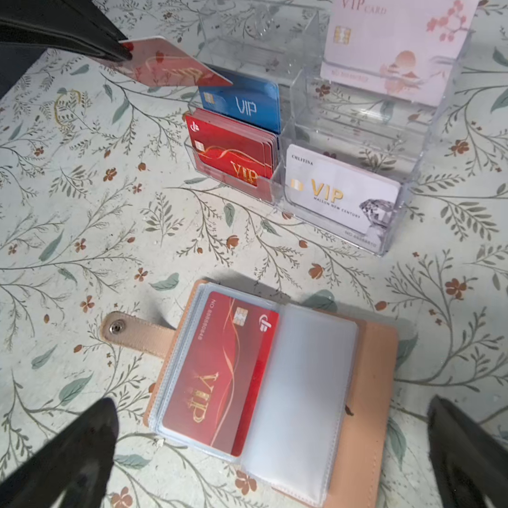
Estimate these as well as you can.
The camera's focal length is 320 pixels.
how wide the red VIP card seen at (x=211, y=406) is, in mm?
54
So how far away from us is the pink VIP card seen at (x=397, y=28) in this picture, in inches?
7.6
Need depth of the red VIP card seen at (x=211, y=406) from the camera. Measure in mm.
202
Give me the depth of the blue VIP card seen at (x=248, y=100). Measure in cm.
25.3
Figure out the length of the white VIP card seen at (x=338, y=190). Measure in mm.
84
